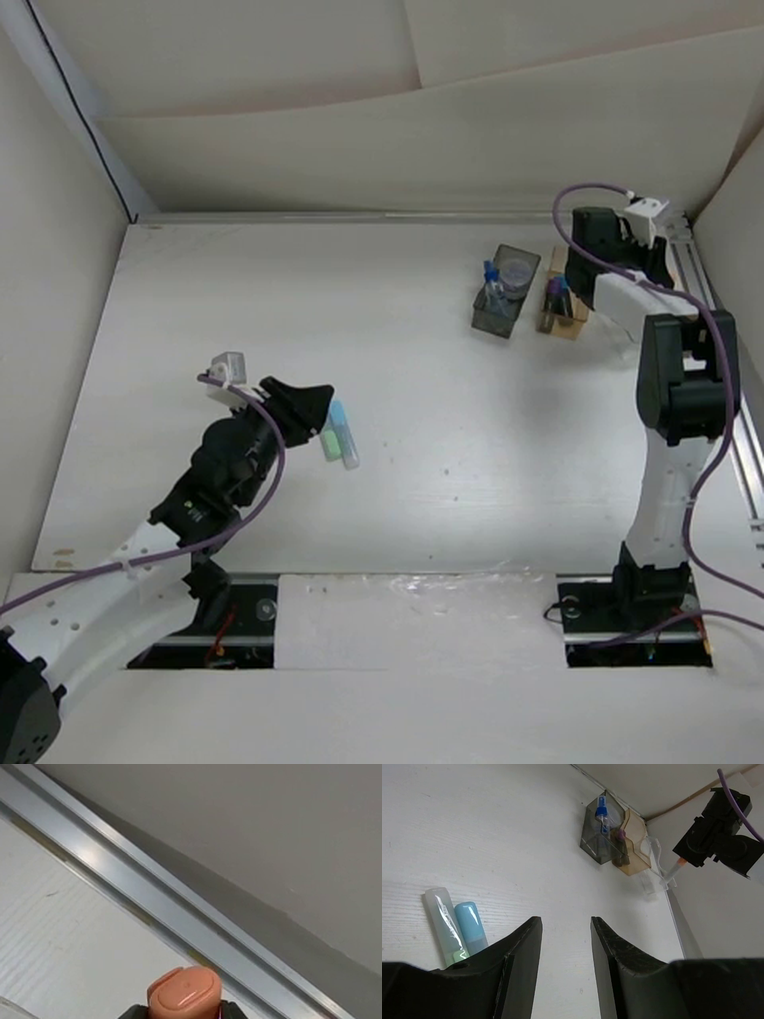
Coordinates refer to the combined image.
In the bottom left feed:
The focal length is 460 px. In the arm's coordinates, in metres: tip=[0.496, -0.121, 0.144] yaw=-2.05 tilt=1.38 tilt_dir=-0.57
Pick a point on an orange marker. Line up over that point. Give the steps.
Orange marker: pixel (184, 1000)
Going straight down, the gripper lands at: (184, 1013)
Offset right in the image: about -0.007 m
Offset up in the image: about -0.001 m
Image right, in the arm's axes = (cos(yaw), sin(yaw)) = (cos(-2.05), sin(-2.05)) = (-0.461, -0.887)
Image up, in the arm's axes = (-sin(yaw), cos(yaw)) = (0.887, -0.461)
Move = offset right * image right + offset up * image up = -0.007 * (-0.461, -0.887) + (-0.001) * (0.887, -0.461) = (0.002, 0.007) m
Goal = tip + move = (0.496, -0.121) + (0.002, 0.007) = (0.498, -0.114) m
Length of the move = sqrt(0.002^2 + 0.007^2) = 0.007 m
Already lined up (within 0.02 m)? 0.007 < 0.02, so yes
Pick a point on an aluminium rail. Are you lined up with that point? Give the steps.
Aluminium rail: pixel (175, 892)
Going straight down, the gripper lands at: (184, 1013)
Offset right in the image: about 0.047 m
Offset up in the image: about 0.145 m
Image right, in the arm's axes = (cos(yaw), sin(yaw)) = (cos(-2.05), sin(-2.05)) = (-0.461, -0.887)
Image up, in the arm's axes = (-sin(yaw), cos(yaw)) = (0.887, -0.461)
Move = offset right * image right + offset up * image up = 0.047 * (-0.461, -0.887) + 0.145 * (0.887, -0.461) = (0.107, -0.109) m
Goal = tip + move = (0.496, -0.121) + (0.107, -0.109) = (0.603, -0.230) m
Length of the move = sqrt(0.107^2 + (-0.109)^2) = 0.153 m
Lined up (within 0.02 m)? 0.153 >= 0.02, so no
